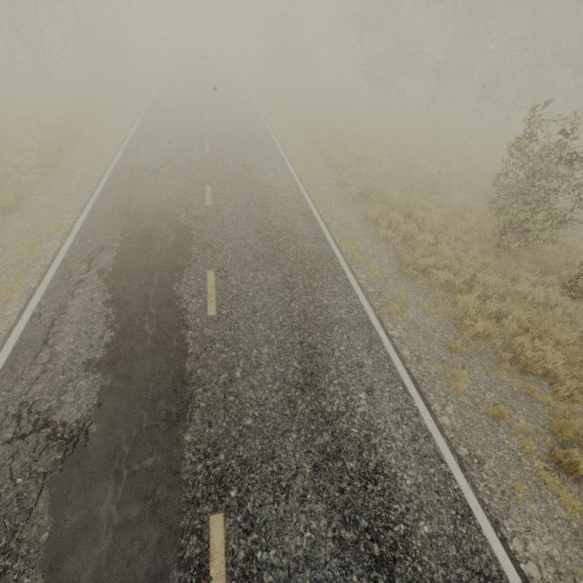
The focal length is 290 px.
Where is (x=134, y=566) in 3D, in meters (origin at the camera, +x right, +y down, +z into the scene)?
(-1.81, 3.17, 3.36)

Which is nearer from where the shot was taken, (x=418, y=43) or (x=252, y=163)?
(x=252, y=163)

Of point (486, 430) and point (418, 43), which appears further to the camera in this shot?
point (418, 43)

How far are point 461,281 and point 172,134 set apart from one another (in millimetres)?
14691

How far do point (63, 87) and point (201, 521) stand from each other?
25.7 m

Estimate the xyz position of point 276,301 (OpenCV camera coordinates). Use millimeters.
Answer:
(-348, 221, 6746)

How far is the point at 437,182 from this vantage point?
14.0 m

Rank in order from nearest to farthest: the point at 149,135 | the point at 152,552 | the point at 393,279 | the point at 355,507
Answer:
1. the point at 152,552
2. the point at 355,507
3. the point at 393,279
4. the point at 149,135

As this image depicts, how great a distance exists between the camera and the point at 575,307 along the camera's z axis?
7727 millimetres

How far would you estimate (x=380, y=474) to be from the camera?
4.36 meters

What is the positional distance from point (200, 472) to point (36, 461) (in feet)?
7.45

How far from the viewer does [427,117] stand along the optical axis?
23.7 meters

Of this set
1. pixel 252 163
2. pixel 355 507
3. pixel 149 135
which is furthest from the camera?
pixel 149 135

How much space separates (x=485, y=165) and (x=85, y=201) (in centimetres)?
1936

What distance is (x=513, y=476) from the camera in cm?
473

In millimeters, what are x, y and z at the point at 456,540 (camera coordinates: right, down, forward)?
(2211, 3332, 3898)

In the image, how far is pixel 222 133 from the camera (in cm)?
1550

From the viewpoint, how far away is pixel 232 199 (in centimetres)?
1013

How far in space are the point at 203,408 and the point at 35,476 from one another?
226 cm

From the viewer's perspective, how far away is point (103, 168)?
11.5 meters

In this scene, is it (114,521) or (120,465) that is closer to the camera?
(114,521)

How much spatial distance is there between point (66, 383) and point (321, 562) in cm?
469

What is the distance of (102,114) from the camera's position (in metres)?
16.7
